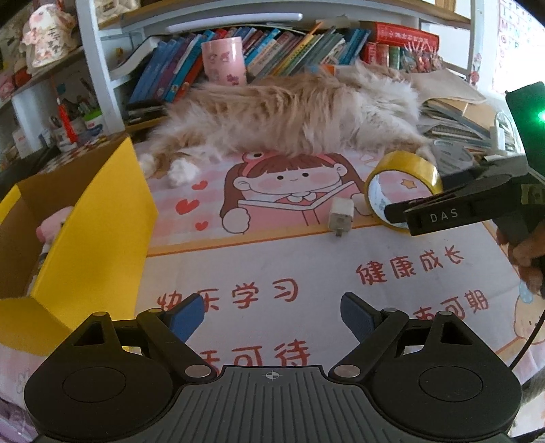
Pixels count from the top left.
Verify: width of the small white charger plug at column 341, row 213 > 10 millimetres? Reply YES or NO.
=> YES.
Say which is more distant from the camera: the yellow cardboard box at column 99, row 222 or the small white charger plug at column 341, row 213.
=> The small white charger plug.
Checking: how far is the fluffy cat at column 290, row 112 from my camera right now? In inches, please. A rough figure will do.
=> About 14 inches.
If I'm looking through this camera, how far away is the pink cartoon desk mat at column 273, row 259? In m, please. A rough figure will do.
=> About 0.25 metres.
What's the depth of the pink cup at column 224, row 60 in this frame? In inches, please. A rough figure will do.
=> About 17 inches.
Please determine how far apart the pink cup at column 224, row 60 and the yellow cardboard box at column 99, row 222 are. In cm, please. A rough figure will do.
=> About 43 centimetres.
